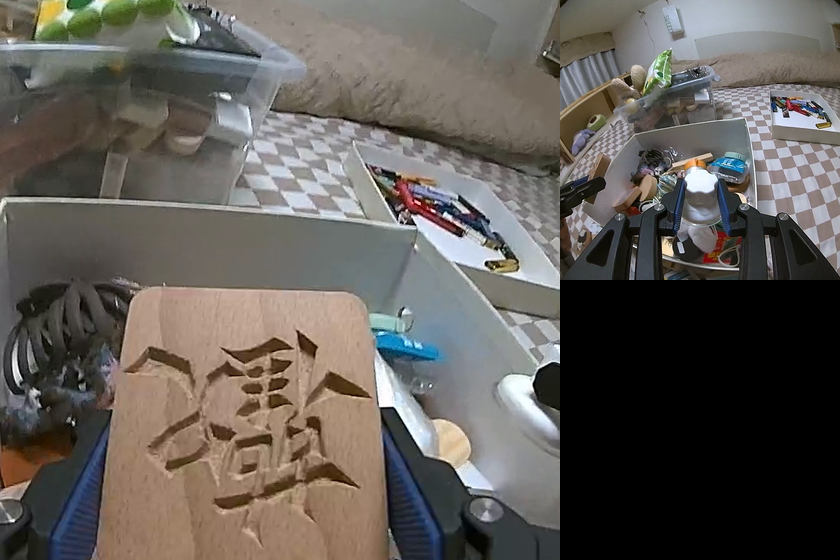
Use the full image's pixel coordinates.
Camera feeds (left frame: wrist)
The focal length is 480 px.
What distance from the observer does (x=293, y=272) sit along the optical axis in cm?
34.5

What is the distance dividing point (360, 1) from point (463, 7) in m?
0.367

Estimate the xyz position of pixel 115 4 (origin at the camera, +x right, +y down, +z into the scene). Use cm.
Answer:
(-10.7, -18.8, 26.6)

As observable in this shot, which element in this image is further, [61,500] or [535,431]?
[535,431]

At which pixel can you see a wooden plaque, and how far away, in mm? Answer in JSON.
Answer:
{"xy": [246, 431], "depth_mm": 100}

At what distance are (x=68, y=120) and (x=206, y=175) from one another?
0.150 meters

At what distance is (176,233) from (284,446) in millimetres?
215

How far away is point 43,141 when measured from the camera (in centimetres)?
32.3

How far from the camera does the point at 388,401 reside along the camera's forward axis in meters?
0.245

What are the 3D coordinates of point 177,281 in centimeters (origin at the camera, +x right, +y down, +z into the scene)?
(-6.9, 0.1, 31.4)

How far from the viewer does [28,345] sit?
240 mm

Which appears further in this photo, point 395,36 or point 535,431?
point 395,36

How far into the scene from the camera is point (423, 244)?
0.359 meters

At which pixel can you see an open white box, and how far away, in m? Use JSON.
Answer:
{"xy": [184, 231], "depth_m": 0.294}

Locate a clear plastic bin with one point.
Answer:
(84, 108)

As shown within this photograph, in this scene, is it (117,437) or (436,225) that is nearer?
(117,437)

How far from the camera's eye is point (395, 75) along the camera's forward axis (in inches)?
35.97

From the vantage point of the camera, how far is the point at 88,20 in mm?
268

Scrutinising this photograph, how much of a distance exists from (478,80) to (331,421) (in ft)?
3.898

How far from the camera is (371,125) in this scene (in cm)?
99.7

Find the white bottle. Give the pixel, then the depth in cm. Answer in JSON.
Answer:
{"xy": [535, 412], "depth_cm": 18.1}
